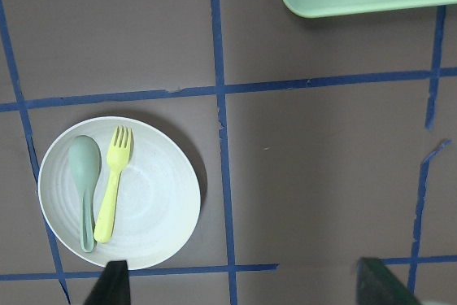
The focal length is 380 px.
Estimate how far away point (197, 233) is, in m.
0.499
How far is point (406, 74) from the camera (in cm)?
42.2
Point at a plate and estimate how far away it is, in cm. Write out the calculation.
Position in the image: (155, 202)
Edge pixels: (37, 184), (200, 201)
Size in the image = √((200 − 37)² + (201 − 184)²) = 164 px
True size ≈ 19.9 cm
Depth = focal length × true size / size in the image = 380 × 19.9 / 164 = 46.1 cm
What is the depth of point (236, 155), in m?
0.462
